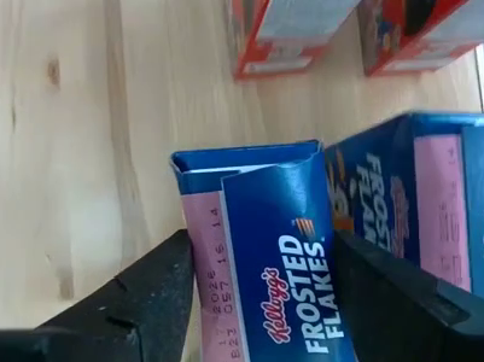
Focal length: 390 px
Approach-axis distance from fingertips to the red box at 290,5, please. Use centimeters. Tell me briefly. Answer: Approx. 6.1 cm.
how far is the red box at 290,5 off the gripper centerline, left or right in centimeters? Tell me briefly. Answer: From here, 0.9 cm right.
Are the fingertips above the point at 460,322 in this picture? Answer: Yes.
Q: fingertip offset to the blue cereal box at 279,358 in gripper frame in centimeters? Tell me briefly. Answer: Roughly 0.0 cm right, 1.8 cm down and 2.1 cm back.
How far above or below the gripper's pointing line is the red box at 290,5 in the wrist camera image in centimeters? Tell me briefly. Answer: Shift 6.6 cm up to line up.
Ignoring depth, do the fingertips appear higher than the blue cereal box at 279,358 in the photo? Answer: Yes.
